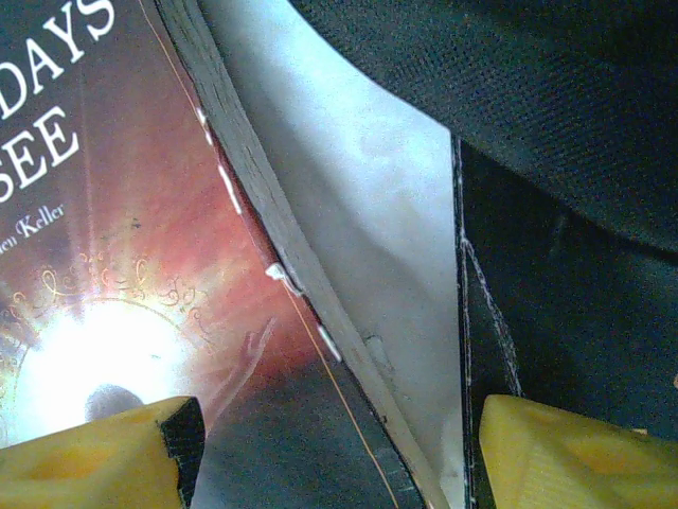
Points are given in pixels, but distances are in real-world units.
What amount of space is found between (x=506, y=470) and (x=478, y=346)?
0.03m

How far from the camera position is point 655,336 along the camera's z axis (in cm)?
8.9

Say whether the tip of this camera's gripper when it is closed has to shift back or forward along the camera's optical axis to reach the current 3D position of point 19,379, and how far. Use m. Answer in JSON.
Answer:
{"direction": "forward", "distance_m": 0.026}

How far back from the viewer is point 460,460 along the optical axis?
4.27 inches

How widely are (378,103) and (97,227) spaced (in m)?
0.08

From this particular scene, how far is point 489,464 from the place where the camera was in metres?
0.09

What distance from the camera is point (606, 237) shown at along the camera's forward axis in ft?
0.29

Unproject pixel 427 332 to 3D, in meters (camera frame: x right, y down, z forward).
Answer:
(0.023, 0.019, 0.109)

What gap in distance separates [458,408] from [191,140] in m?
0.09

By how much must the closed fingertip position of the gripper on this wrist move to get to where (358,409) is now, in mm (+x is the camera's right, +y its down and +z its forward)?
(4, 0, 3)

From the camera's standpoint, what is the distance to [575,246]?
91mm

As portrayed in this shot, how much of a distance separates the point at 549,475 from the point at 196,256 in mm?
84

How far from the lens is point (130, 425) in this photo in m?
0.08

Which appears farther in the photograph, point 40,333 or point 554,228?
point 40,333

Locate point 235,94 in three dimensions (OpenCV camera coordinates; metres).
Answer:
(-0.027, -0.043, 0.109)

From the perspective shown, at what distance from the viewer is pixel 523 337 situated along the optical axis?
9.5 cm

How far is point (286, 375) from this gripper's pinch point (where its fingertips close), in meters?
0.02

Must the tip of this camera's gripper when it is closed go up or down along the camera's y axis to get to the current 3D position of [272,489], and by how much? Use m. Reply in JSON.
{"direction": "down", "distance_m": 0.022}

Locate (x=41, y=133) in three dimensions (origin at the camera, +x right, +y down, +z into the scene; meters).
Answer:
(-0.077, -0.033, 0.107)

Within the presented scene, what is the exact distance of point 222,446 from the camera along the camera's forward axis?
106 millimetres

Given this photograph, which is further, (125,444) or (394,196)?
(394,196)

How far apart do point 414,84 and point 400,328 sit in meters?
0.06

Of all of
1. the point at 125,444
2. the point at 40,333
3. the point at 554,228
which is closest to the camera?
the point at 125,444

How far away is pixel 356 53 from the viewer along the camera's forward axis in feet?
0.28

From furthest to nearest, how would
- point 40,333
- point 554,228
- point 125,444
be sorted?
point 40,333, point 554,228, point 125,444

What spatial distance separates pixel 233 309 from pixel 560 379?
78 millimetres
